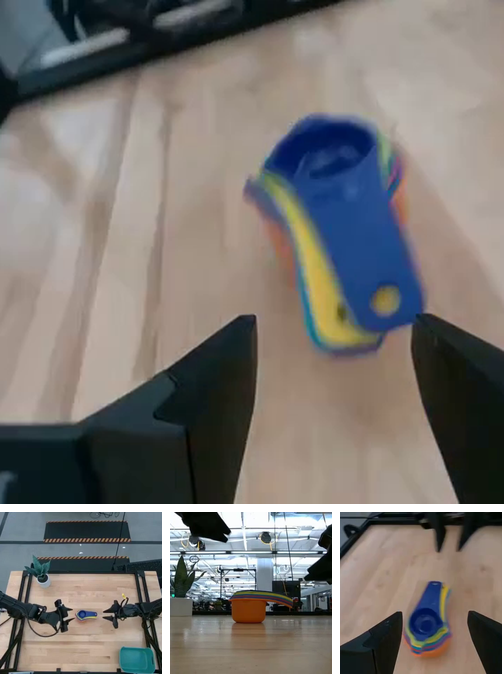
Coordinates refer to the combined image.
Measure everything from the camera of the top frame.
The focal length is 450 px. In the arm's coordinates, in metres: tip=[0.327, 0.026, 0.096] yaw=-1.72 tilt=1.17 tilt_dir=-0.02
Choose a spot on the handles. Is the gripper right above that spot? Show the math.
Handles: at (346, 266)
Where the gripper would land: (387, 482)
Gap right in the picture ≈ 0.000 m
Gap up in the picture ≈ 0.062 m
Picture right, in the arm's axes = (cos(yaw), sin(yaw)) = (cos(-1.72), sin(-1.72)) = (-0.149, -0.989)
Picture up, in the arm's axes = (-sin(yaw), cos(yaw)) = (0.989, -0.149)
Move = gap right × picture right + gap up × picture up = 0.000 × (-0.149, -0.989) + 0.062 × (0.989, -0.149) = (0.061, -0.009) m
Target = tip + move = (0.327, 0.026) + (0.061, -0.009) = (0.388, 0.017) m
Distance to move = √(0.061² + (-0.009)²) = 0.062 m
Lined up (within 0.02 m)? 0.062 ≥ 0.02, so no
